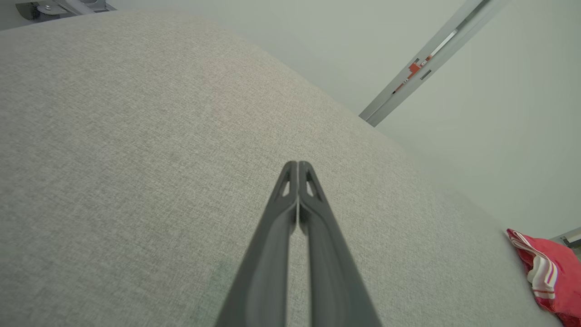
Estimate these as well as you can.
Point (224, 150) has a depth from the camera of 214 mm.
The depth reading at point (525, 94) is 615 mm.
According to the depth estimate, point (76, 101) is 171 mm from the camera.
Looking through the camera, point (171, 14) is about 349 mm away.
